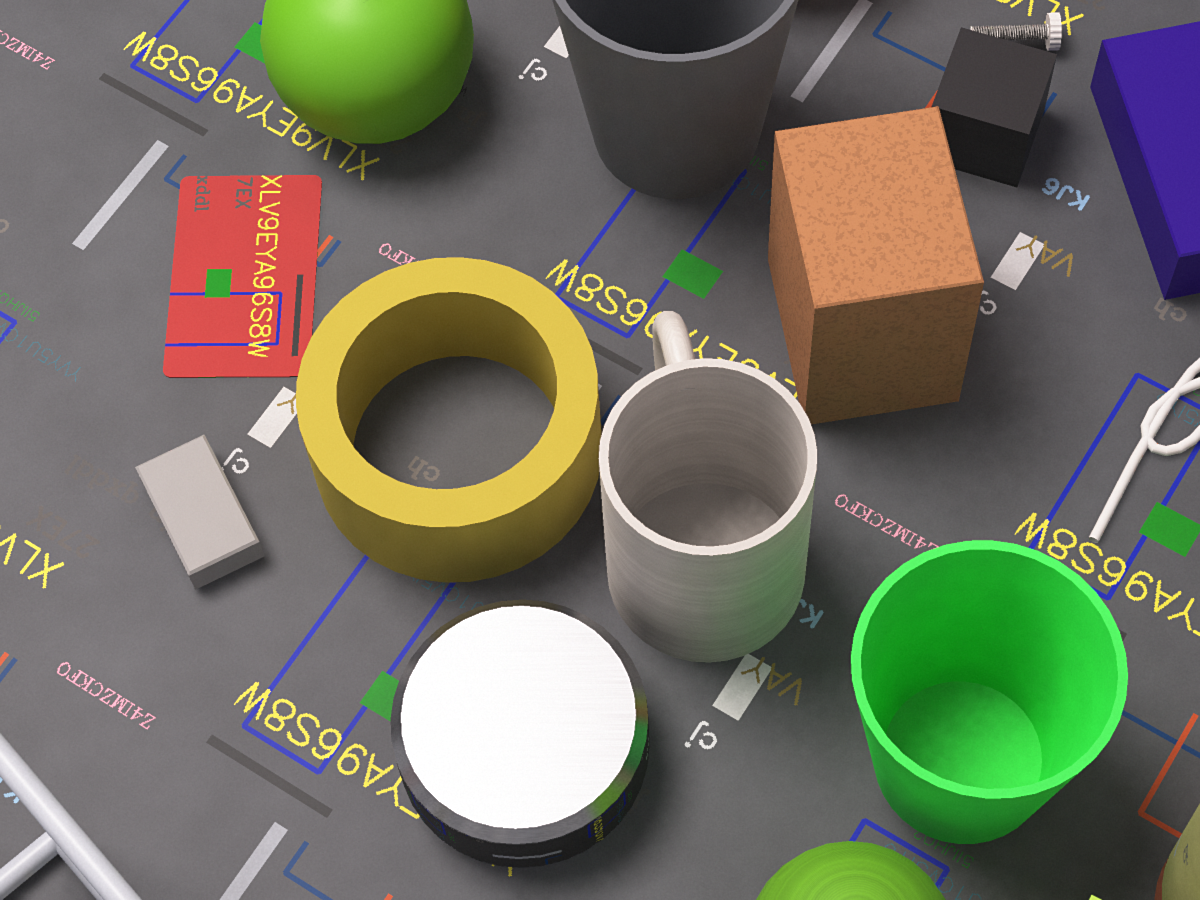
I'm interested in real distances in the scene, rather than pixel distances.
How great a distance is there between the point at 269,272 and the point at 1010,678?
312mm

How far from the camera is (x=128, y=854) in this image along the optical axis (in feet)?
2.807

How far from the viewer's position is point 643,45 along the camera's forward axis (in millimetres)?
972

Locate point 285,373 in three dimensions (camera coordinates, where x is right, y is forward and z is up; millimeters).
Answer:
(-115, 932, 28)

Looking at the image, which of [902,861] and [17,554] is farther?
[17,554]

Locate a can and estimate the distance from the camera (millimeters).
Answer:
[521,733], 833 millimeters

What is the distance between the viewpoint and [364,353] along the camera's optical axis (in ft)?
2.945

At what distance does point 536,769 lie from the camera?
0.827 meters

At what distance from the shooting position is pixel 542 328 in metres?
0.883

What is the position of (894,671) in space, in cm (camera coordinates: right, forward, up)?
(9.7, 84.0, -7.3)

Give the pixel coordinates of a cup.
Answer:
[984,686]

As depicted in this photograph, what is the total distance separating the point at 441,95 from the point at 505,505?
17.3 centimetres

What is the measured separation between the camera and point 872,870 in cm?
78.2

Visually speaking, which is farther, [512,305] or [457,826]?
[512,305]

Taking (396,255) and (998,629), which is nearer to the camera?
(998,629)

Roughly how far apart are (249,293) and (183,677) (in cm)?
15.2

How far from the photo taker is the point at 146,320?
94.4 cm

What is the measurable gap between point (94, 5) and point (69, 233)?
10.4cm

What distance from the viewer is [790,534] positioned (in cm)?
80.9
